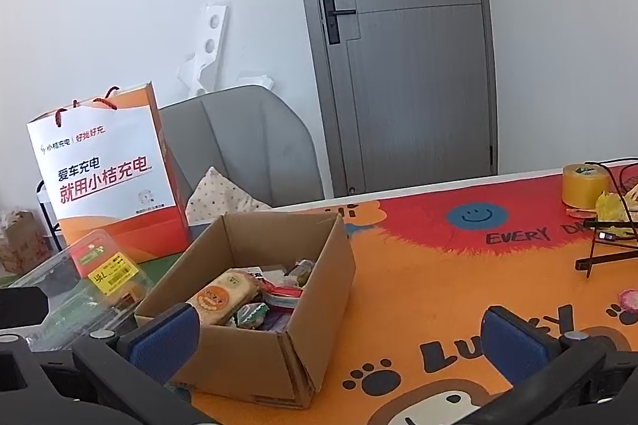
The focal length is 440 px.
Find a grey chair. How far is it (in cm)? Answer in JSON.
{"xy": [235, 144], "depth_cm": 116.6}
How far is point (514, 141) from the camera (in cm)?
195.3
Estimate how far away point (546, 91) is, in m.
1.502
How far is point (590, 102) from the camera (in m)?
1.189
